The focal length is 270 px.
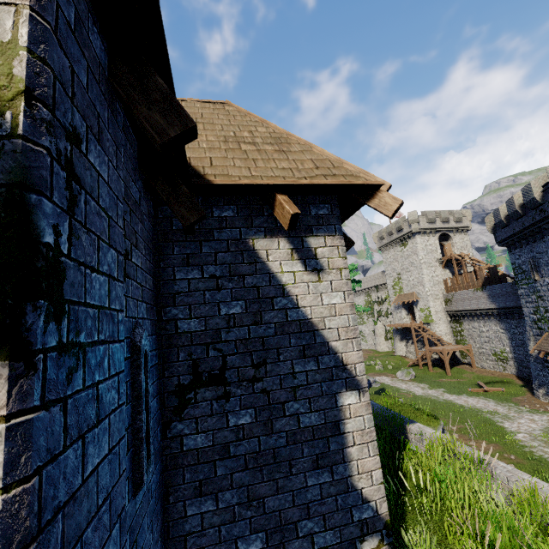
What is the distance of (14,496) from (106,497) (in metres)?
0.72

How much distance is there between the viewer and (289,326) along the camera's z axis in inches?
162

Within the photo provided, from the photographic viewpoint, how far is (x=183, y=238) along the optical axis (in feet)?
13.3

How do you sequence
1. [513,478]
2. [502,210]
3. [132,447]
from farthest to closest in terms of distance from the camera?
1. [502,210]
2. [513,478]
3. [132,447]

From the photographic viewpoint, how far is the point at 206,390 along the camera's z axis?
3.72m

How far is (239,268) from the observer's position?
4.13m

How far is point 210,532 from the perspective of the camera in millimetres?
3428

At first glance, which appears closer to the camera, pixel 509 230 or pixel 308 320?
pixel 308 320

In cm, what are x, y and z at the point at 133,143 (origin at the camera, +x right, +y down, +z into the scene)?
(-162, -150, 315)

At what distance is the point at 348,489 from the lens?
3.85m

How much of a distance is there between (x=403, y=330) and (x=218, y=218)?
5098 cm

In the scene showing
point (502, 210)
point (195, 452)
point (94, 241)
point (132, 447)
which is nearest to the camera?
point (94, 241)

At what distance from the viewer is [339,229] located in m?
4.61

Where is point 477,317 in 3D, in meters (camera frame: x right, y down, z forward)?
(26.03, 5.56, 35.22)

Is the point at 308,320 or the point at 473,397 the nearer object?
the point at 308,320

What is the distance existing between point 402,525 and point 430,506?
2.80 ft

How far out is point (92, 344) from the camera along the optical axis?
1310 mm

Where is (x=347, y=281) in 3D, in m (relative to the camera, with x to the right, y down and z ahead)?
(1.19, 0.12, 4.46)

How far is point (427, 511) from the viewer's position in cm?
544

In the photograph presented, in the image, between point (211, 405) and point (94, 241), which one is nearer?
point (94, 241)

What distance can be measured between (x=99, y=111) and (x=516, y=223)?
30.7 m

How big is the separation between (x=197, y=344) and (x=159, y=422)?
1047mm

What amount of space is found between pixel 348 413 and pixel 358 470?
76 cm
